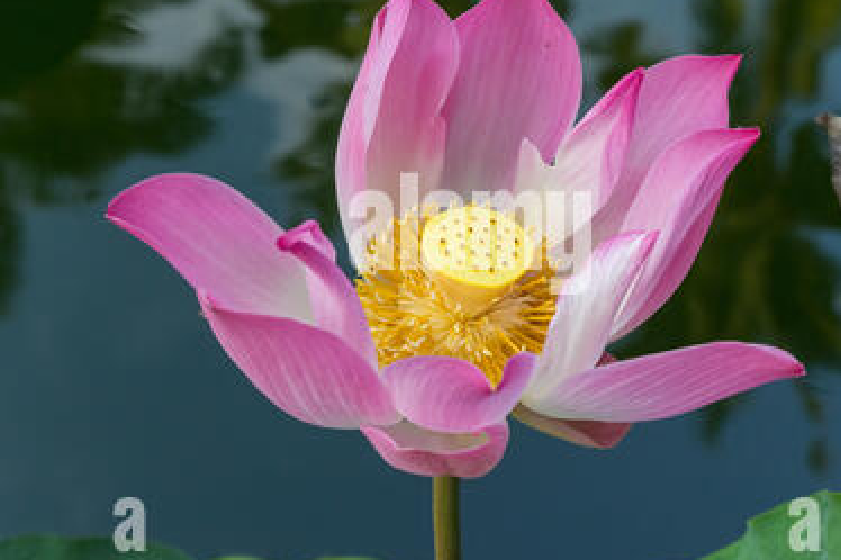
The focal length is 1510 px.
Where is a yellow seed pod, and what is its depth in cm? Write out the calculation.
Position in the image: (475, 250)
Endpoints: (421, 244), (531, 259)
Size in the image = √((531 - 421)² + (259 - 244)²) = 111 px
Actual size ≈ 3.1 cm
Distance from the camera = focal length · actual size / size in the image = 1510 · 3.1 / 111 = 42.2 cm
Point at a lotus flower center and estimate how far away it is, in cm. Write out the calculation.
Position in the image: (457, 288)
Endpoints: (358, 280), (554, 297)
Size in the image = √((554 - 358)² + (297 - 280)²) = 197 px
Actual size ≈ 5.6 cm
Distance from the camera = focal length · actual size / size in the image = 1510 · 5.6 / 197 = 42.9 cm
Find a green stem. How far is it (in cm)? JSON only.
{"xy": [446, 527], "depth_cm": 38.8}
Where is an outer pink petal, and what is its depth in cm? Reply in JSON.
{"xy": [399, 97], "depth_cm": 42.9}
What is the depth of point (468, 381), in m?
0.355
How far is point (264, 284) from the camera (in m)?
0.413
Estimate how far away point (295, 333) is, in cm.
35.1
